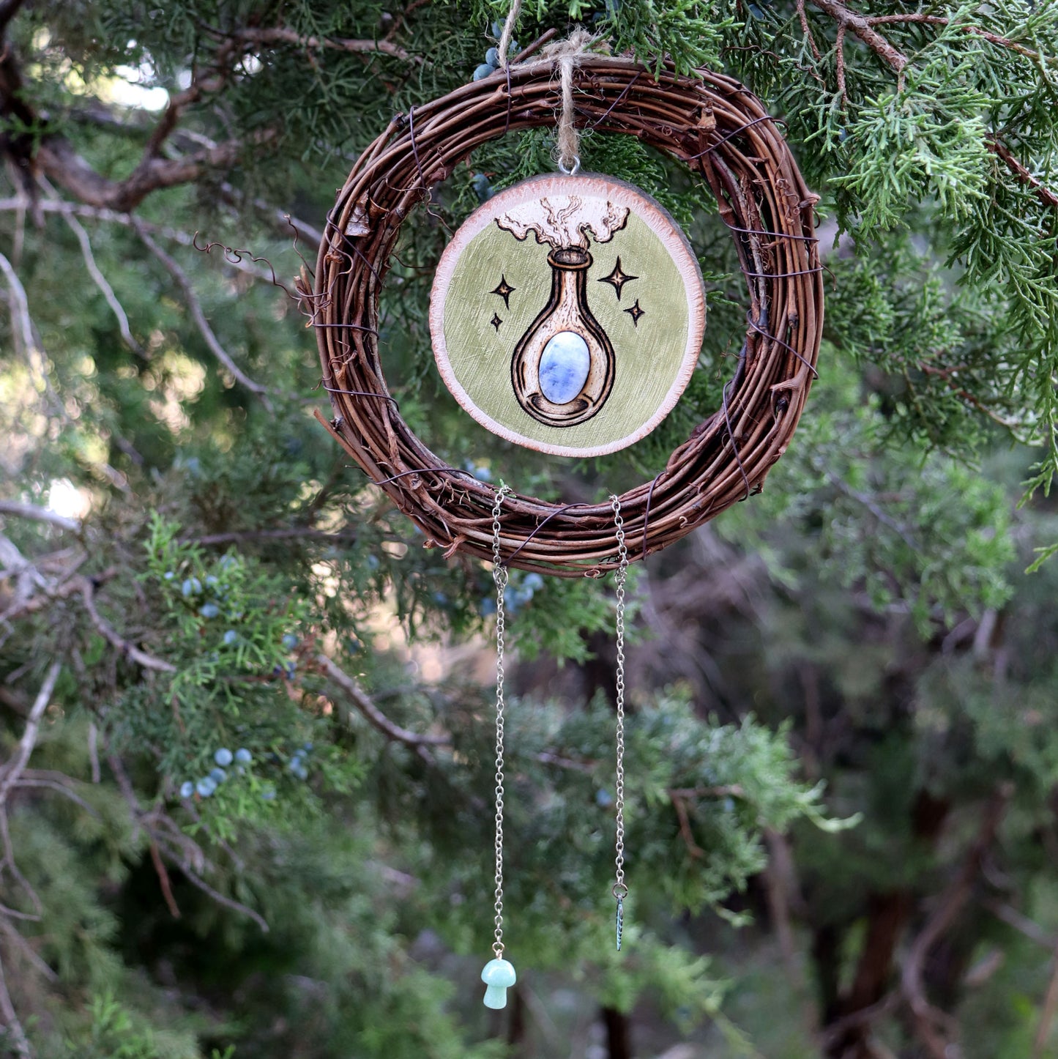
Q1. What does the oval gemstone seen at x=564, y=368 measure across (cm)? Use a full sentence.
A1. In reality, the oval gemstone seen at x=564, y=368 is 1.6 cm wide.

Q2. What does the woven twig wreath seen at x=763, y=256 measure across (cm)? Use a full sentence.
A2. In reality, the woven twig wreath seen at x=763, y=256 is 18.2 cm wide.

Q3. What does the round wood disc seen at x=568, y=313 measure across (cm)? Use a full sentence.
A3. In reality, the round wood disc seen at x=568, y=313 is 9.7 cm wide.

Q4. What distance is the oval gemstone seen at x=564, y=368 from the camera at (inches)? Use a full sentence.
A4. Relative to the camera, the oval gemstone seen at x=564, y=368 sits at a depth of 21.5 in.

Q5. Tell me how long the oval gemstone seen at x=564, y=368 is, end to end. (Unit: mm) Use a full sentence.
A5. The physical length of the oval gemstone seen at x=564, y=368 comes to roughly 25 mm.

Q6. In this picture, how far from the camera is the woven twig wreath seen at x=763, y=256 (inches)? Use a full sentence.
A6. Looking through the camera, the woven twig wreath seen at x=763, y=256 is about 21.1 in away.

